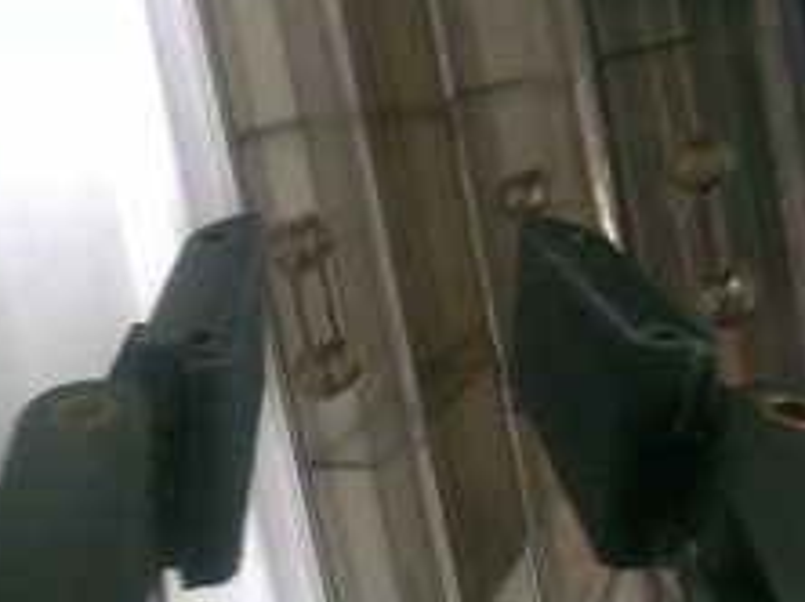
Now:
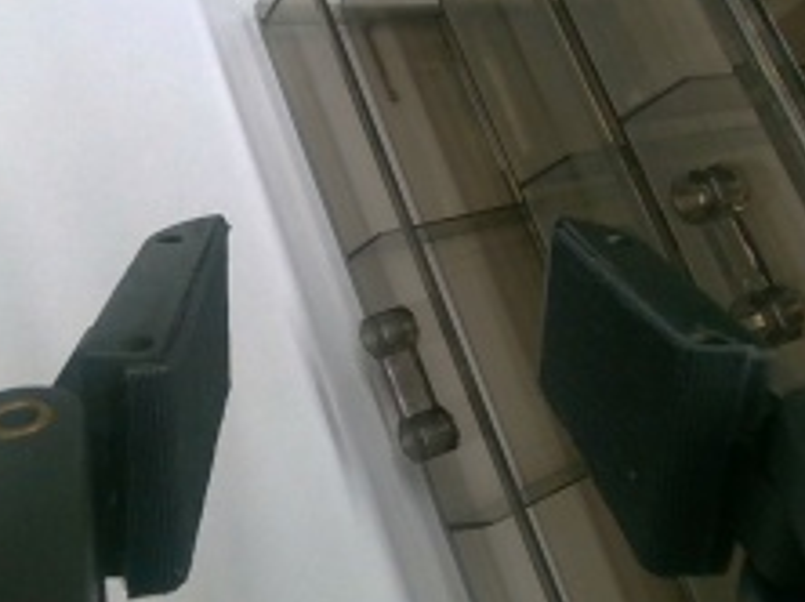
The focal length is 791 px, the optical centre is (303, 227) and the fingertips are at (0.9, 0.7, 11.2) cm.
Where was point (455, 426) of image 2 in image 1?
[358, 360]
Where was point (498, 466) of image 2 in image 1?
[391, 404]
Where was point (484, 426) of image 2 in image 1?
[388, 361]
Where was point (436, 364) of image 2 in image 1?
[349, 287]
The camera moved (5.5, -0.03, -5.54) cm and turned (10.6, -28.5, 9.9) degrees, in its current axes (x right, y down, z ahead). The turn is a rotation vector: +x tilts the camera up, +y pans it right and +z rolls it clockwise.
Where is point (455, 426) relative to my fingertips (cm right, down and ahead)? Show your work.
In image 1: (358, 360)
Lens distortion: small
Corrected for the turn = (358, 360) rotated by (-10.6, 28.5, -9.9) degrees = (868, 508)
Parallax in x = 868 − 455 = 413 px
Pixels from centre = 868 − 303 = 565 px
Depth = (focal length × move right − pixels from centre × move ahead) / parallax = (791 × 5.5 − 565 × (-5.54)) / 413 = (4350.5 − (-3130.1)) / 413 = 7480.6 / 413 = 18.1 cm
Right of the camera = (x − centre x) × depth / focal length = (455 − 303) × 18.1 / 791 = 3.5 cm
Down from the camera = (y − centre y) × depth / focal length = (426 − 227) × 18.1 / 791 = 4.6 cm
Offset = (right, down, depth) − fingertips = (3.5, 4.6, 18.1) − (0.9, 0.7, 11.2) = (2.6, 3.9, 6.9) cm
Would closing now pinch that exact spot? no
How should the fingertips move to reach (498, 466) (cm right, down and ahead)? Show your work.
In image 1: (391, 404)
Lens distortion: small
Corrected for the turn = (391, 404) rotated by (-10.6, 28.5, -9.9) degrees = (936, 566)
Parallax in x = 936 − 498 = 438 px
Pixels from centre = 936 − 303 = 633 px
Depth = (focal length × move right − pixels from centre × move ahead) / parallax = (791 × 5.5 − 633 × (-5.54)) / 438 = (4350.5 − (-3506.82)) / 438 = 7857.32 / 438 = 17.9 cm
Right of the camera = (x − centre x) × depth / focal length = (498 − 303) × 17.9 / 791 = 4.4 cm
Down from the camera = (y − centre y) × depth / focal length = (466 − 227) × 17.9 / 791 = 5.4 cm
Offset = (right, down, depth) − fingertips = (4.4, 5.4, 17.9) − (0.9, 0.7, 11.2) = (3.5, 4.7, 6.7) cm
Would closing now pinch that exact spot? no
